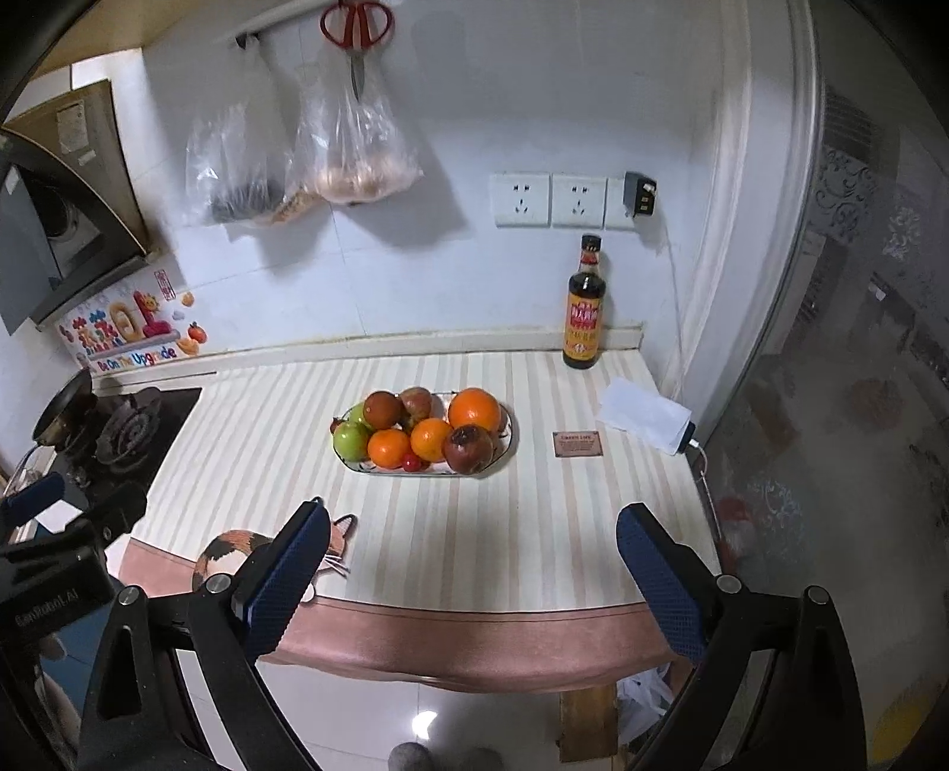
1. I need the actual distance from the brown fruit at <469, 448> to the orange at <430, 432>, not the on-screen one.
Close to 7.3 cm.
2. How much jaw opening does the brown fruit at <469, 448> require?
That'd be about 6.4 cm.
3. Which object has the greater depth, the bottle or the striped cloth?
The bottle, I'd say.
